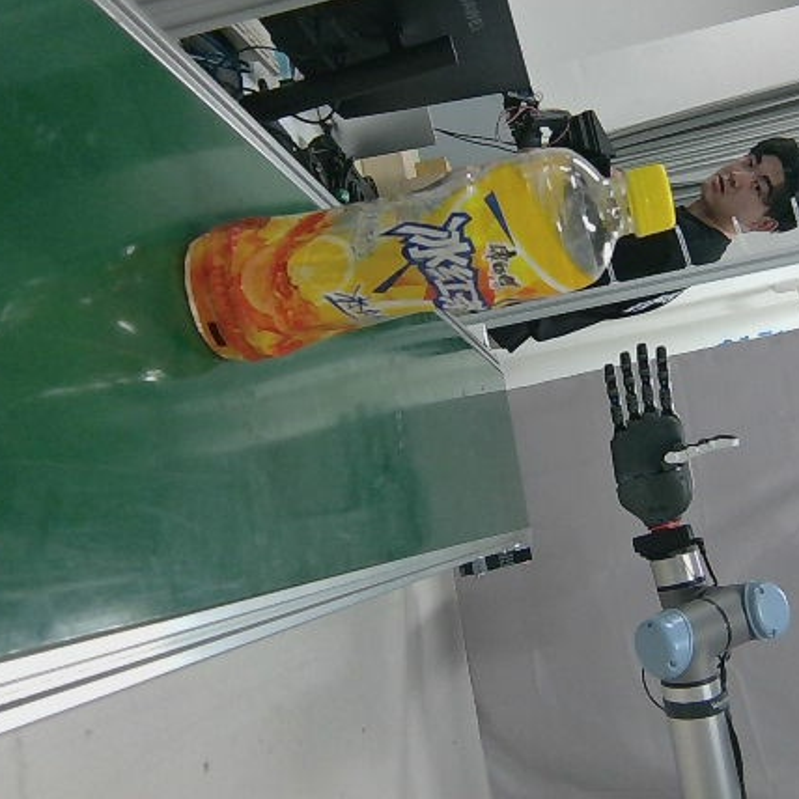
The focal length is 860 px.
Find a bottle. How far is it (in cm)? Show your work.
Pixel: (514, 230)
Edge pixels: (191, 305), (671, 192)
Size in the image = sqrt((671 - 191)^2 + (305 - 192)^2) = 493 px
Real size ≈ 21.7 cm
Distance from the camera = focal length * real size / size in the image = 860 * 21.7 / 493 = 37.9 cm
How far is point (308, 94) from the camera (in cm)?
113.9
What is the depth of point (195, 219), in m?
0.397
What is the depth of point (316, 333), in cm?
39.7
